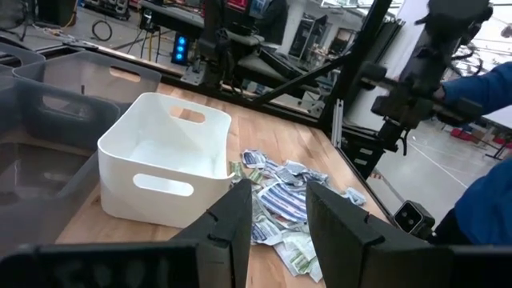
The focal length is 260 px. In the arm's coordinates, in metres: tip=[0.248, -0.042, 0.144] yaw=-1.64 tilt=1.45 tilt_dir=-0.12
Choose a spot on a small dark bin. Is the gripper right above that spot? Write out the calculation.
Small dark bin: pixel (49, 169)
Spot straight below the gripper: below the picture
Error right in the picture ≈ -0.226 m
Error up in the picture ≈ 0.188 m
Picture right, in the arm's axes = (cos(yaw), sin(yaw)) = (cos(-1.64), sin(-1.64)) = (-0.069, -0.998)
Picture up, in the arm's axes = (-sin(yaw), cos(yaw)) = (0.998, -0.069)
Move = error right · picture right + error up · picture up = -0.226 · (-0.069, -0.998) + 0.188 · (0.998, -0.069) = (0.203, 0.213) m
Goal = tip + move = (0.248, -0.042) + (0.203, 0.213) = (0.451, 0.171) m
Distance to move = √(0.203² + 0.213²) = 0.294 m
Lined up (within 0.02 m)? 0.294 ≥ 0.02, so no
